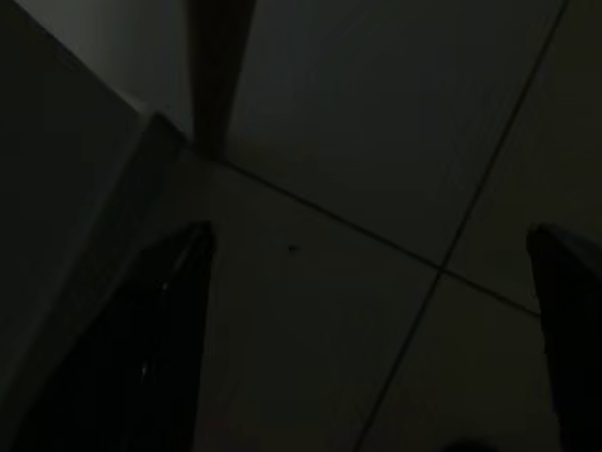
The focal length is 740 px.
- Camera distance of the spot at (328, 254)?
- 699 millimeters
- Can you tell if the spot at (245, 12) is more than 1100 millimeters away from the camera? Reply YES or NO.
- NO
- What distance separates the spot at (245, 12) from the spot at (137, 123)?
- 206 millimeters
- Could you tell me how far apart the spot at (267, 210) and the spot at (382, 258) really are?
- 118 millimeters
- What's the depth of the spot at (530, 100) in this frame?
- 701 millimeters
